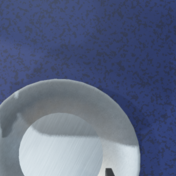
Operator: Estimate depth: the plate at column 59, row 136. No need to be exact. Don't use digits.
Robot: Twenty-one centimetres.
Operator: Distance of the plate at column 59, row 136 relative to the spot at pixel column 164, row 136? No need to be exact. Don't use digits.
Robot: Eleven centimetres.
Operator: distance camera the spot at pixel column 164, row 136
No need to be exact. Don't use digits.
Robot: Twenty-one centimetres.
